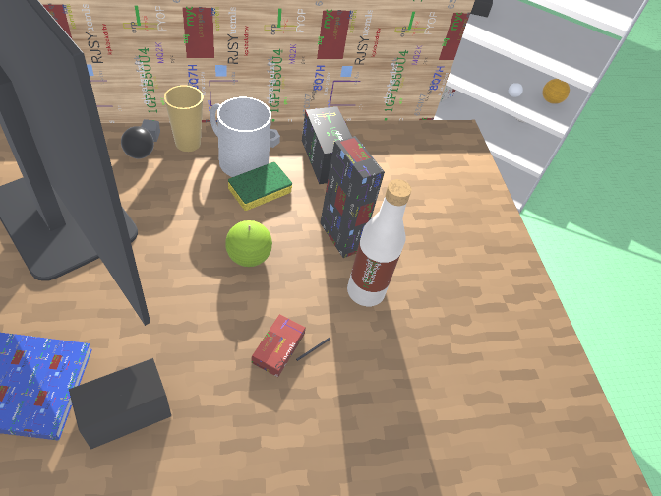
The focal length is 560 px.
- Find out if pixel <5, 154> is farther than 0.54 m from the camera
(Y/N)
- Y
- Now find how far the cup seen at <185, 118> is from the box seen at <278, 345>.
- approx. 0.436 m
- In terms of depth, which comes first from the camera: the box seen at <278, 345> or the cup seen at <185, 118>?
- the box
